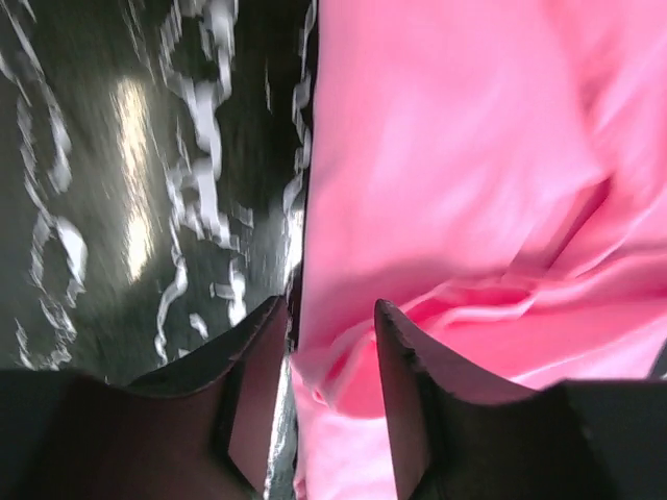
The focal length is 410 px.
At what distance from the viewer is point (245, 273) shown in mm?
190

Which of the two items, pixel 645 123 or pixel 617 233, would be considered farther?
pixel 617 233

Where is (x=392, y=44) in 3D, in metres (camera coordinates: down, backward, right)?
(-0.079, -0.152, 0.022)

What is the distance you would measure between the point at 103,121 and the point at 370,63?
0.102m

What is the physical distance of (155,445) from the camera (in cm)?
5.0

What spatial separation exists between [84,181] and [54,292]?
0.056 meters

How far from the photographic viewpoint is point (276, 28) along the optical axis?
14.4 centimetres

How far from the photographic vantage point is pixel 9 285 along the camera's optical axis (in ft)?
0.568

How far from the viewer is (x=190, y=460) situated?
0.061 meters

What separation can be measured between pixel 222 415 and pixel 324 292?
12.3cm

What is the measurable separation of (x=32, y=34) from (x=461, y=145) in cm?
16.2

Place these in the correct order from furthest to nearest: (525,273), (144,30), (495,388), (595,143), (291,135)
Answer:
(525,273) → (595,143) → (291,135) → (144,30) → (495,388)

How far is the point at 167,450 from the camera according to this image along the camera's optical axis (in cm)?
5.3

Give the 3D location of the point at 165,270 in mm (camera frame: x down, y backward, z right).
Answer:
(7, -182, -76)

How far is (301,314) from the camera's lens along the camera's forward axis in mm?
201

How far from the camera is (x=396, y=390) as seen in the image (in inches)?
4.03

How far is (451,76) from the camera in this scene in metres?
0.162

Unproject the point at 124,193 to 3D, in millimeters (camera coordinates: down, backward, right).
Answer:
(-24, -163, -85)

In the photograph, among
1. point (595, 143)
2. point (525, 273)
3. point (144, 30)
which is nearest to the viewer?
point (144, 30)

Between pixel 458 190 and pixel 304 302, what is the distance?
0.290 ft

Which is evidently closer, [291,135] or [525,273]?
[291,135]

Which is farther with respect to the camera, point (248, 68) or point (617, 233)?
point (617, 233)

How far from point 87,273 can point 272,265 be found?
0.265 ft
